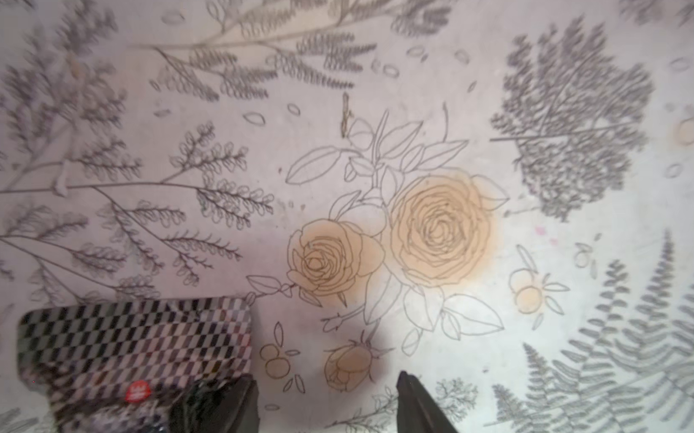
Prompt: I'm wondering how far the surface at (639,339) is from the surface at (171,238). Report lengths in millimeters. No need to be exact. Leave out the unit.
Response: 170

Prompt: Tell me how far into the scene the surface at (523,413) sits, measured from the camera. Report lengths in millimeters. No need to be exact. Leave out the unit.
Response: 108

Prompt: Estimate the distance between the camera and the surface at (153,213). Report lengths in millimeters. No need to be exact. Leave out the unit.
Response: 87

